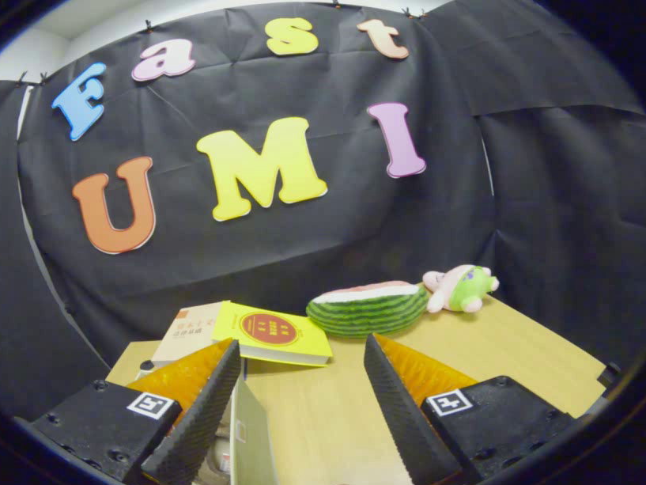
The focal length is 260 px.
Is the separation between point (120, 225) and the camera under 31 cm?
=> No.
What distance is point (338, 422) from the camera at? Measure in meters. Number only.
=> 0.338
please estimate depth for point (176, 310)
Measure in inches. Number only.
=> 27.6
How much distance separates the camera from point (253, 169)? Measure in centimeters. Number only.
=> 69.6
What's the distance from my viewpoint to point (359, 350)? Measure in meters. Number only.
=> 0.558
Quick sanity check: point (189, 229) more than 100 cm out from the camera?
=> No.
